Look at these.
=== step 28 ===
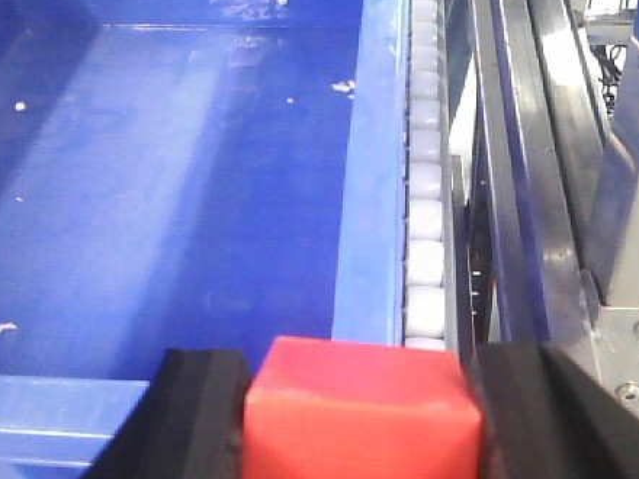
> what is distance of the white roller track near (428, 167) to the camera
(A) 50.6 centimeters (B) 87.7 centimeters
A
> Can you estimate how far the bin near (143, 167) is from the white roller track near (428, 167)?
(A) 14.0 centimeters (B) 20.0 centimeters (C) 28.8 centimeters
B
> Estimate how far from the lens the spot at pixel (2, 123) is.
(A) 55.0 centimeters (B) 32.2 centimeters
A
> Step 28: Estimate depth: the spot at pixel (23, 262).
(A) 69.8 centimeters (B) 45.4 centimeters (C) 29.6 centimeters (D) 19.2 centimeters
B
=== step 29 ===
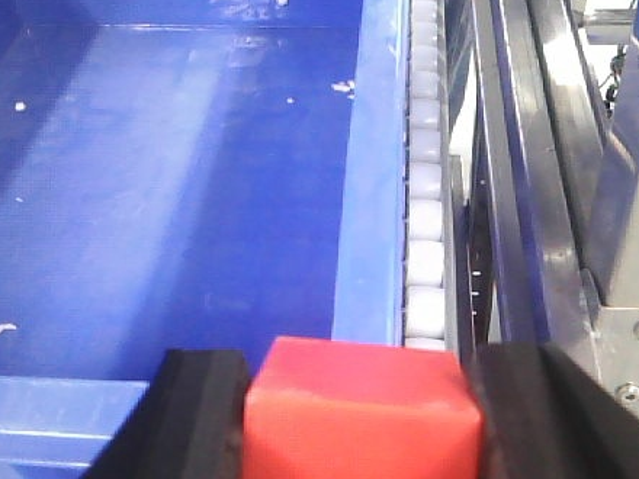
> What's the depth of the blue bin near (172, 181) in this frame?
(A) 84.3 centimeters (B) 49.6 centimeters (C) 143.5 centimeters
B
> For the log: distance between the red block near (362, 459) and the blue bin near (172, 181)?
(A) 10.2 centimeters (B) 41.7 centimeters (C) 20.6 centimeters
B
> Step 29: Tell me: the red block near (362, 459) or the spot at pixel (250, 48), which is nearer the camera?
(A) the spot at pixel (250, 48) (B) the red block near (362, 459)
B
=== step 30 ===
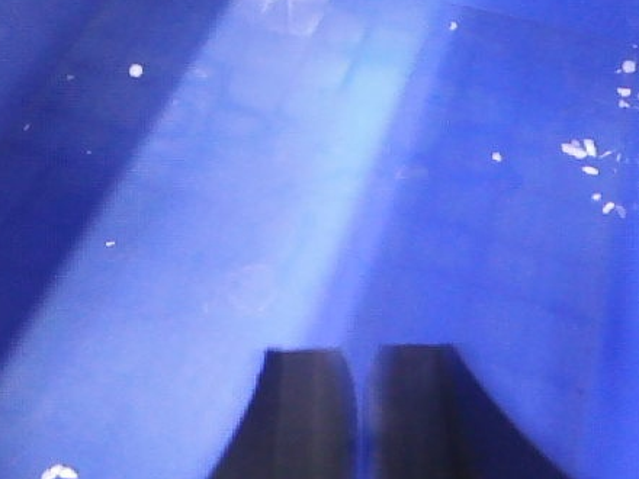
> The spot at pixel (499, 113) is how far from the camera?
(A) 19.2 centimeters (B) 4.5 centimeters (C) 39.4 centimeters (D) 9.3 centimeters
C
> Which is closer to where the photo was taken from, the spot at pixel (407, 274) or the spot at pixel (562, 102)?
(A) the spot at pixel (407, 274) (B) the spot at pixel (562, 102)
A
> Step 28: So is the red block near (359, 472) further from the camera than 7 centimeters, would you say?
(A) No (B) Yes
B
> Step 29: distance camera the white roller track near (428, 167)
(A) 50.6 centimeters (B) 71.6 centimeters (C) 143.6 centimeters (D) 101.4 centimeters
A
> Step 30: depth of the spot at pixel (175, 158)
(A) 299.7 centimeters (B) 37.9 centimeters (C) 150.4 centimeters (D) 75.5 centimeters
B
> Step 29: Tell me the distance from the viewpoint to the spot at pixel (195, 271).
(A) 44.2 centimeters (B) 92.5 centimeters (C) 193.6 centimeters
A
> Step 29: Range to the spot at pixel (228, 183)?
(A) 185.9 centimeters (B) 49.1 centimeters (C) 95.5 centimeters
B
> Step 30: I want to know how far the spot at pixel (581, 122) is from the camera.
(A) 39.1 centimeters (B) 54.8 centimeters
A
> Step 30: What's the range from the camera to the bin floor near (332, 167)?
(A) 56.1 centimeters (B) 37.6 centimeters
B
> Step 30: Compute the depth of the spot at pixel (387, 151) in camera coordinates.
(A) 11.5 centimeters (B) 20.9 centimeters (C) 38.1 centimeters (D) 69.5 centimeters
C
